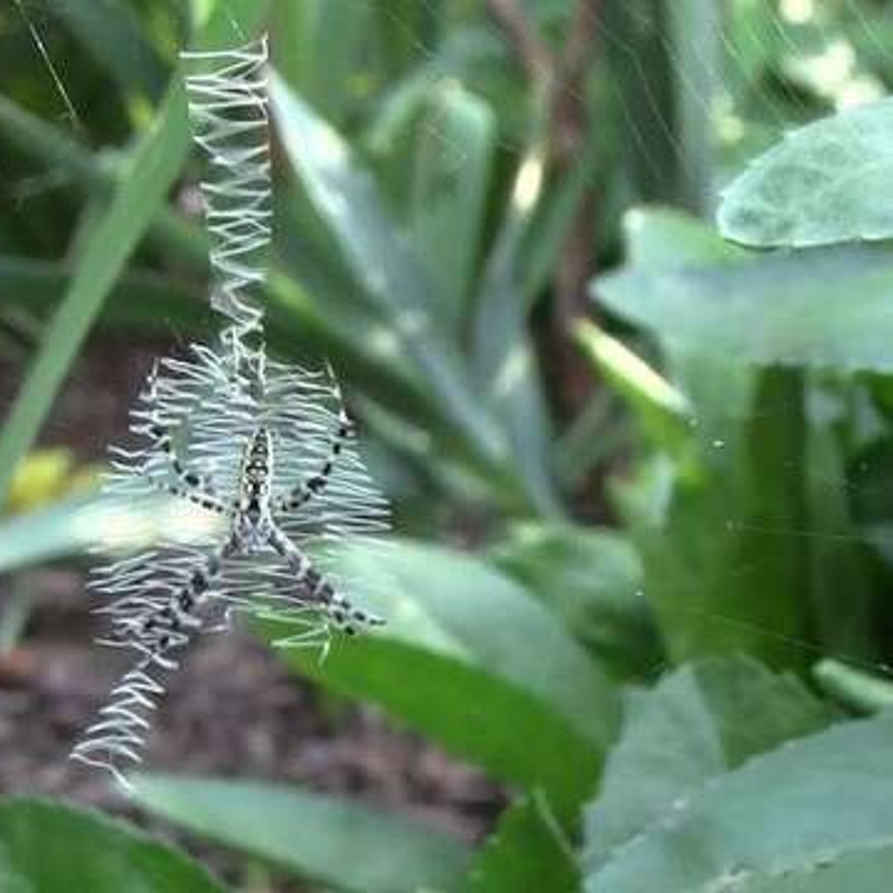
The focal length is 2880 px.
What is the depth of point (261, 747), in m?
0.607
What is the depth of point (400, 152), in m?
0.658
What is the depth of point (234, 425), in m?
0.359
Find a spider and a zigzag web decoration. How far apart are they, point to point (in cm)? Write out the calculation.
Spider: pixel (251, 529), depth ≈ 35.0 cm
Zigzag web decoration: pixel (229, 447), depth ≈ 35.8 cm
Difference in the image plane ≈ 1.0 cm
Depth difference = 35.8 - 35.0 = 0.8 cm
Total distance = √(difference in the image plane² + depth difference²) = √(1.0² + 0.8²) = 1.3 cm
